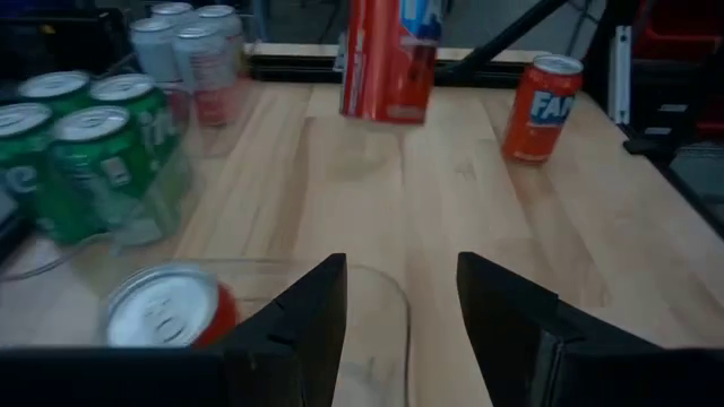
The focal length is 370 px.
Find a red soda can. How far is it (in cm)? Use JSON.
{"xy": [396, 26], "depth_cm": 24.1}
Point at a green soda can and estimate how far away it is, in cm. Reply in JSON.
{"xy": [57, 89], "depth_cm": 33.5}
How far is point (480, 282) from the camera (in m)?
0.087
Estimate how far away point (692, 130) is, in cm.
71.0
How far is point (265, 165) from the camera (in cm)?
46.8
